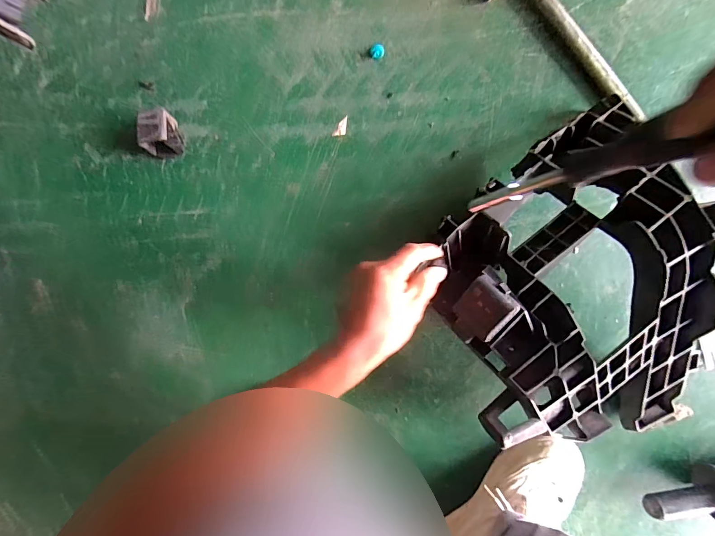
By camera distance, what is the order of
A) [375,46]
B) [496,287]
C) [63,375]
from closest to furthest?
[496,287] → [375,46] → [63,375]

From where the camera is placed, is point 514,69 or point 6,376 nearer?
point 514,69

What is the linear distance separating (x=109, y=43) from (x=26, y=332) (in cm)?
42.7

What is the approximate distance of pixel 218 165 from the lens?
1.610 ft

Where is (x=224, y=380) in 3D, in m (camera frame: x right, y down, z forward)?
(-0.190, 0.160, 0.509)

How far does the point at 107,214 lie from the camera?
1.635 feet

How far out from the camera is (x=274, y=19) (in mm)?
472

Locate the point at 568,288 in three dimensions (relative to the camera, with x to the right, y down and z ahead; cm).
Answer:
(29.2, 2.8, 49.4)

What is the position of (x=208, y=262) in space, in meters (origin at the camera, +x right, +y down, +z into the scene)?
(-0.208, -0.007, 0.499)

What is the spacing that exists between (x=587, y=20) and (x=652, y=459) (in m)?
0.618

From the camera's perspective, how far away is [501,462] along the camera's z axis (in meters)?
0.499

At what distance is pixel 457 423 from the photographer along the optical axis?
0.510 metres

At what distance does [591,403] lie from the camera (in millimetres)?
390

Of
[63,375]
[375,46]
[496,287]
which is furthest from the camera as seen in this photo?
[63,375]

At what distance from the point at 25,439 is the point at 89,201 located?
0.364m

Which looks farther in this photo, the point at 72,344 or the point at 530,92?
the point at 72,344

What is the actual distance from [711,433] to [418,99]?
2.042 ft

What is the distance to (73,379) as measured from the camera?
1.700 feet

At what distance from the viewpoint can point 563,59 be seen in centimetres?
46.6

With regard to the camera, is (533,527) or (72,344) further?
(72,344)

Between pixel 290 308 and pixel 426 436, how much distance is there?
26.8cm

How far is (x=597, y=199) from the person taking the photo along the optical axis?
0.478m

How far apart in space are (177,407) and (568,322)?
1.705 ft
